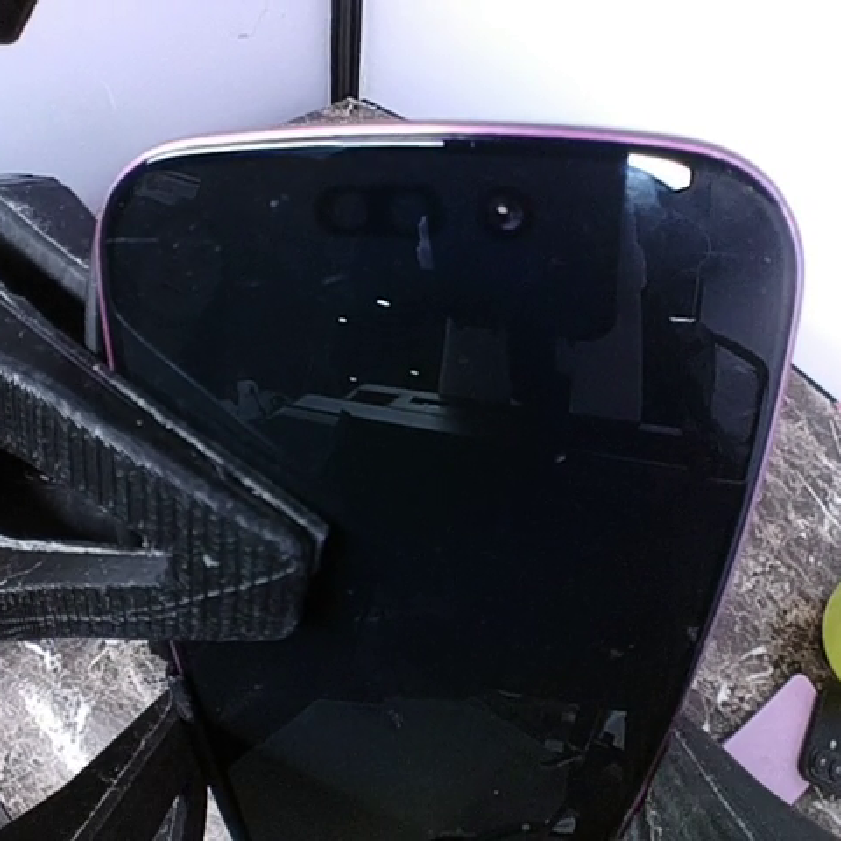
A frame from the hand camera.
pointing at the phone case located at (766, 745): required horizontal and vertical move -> 9.1 inches to the right; 9.2 inches down
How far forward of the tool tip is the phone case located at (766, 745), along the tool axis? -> 4.9 inches
